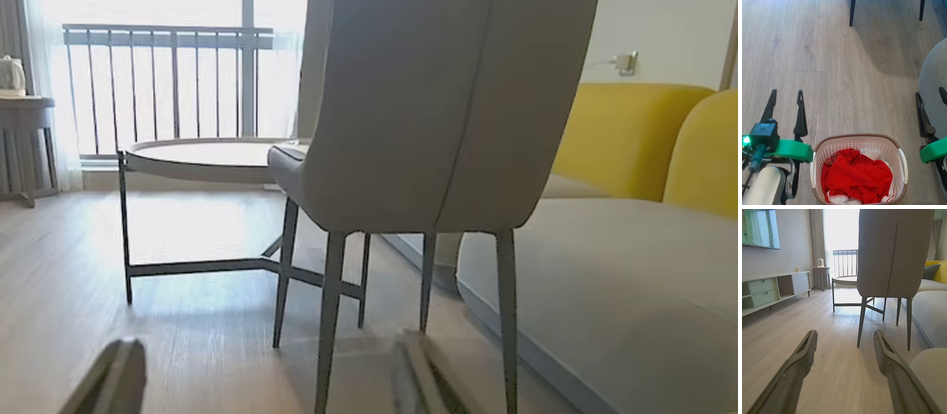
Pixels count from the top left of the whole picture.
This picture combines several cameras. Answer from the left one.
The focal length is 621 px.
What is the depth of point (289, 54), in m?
3.884
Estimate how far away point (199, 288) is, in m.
2.069
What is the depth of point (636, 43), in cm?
255.6
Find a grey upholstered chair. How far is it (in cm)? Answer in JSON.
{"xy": [454, 28], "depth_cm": 90.2}
